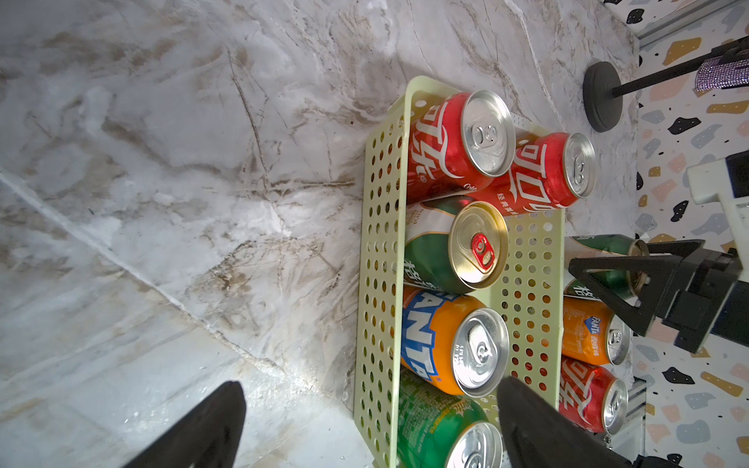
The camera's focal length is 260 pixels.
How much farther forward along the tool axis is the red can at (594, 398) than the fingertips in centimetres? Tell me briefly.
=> Estimated 10.9 cm.
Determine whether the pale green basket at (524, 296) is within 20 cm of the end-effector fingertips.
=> No
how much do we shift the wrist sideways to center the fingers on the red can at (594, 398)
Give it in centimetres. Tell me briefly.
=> 22.8 cm to the right.
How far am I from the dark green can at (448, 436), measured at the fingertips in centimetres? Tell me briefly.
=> 10.8 cm.
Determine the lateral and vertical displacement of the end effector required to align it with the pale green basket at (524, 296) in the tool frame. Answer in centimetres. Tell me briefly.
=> Move 17.8 cm to the right and 10.0 cm down.
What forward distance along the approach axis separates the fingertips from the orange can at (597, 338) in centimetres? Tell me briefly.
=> 13.4 cm more.
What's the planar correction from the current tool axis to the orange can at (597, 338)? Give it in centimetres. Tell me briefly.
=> Shift 22.9 cm to the right and 11.1 cm down.
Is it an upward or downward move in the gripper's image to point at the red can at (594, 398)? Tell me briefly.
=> I'd say down.
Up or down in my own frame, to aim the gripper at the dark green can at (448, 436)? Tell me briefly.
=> The gripper should go down.
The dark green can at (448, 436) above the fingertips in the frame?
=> No.
